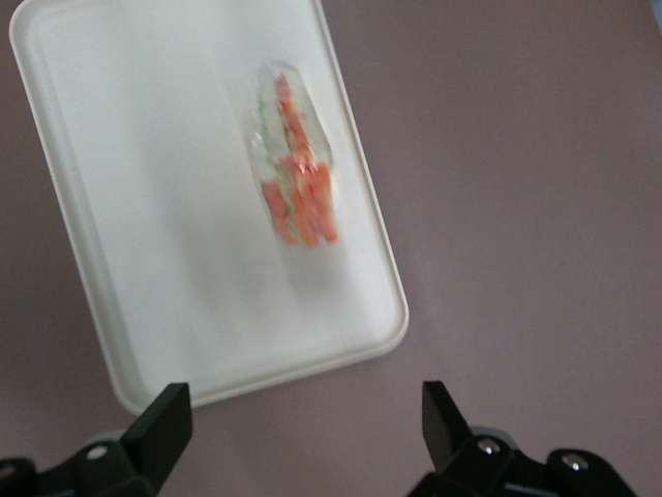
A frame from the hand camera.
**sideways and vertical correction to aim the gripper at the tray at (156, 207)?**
Left: 15.1 cm, up: 6.4 cm.

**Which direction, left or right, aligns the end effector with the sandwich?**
Left.

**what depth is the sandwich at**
About 33.1 cm.

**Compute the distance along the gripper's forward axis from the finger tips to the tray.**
About 20.9 cm.

